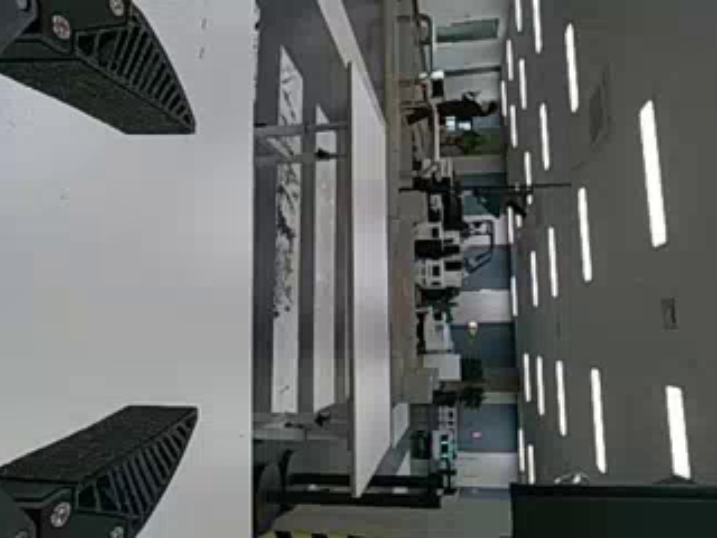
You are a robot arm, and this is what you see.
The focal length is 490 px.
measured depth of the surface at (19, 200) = 32 cm
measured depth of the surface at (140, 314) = 44 cm
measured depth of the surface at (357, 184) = 140 cm
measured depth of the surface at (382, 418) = 162 cm
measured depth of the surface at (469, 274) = 985 cm
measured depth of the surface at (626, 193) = 488 cm
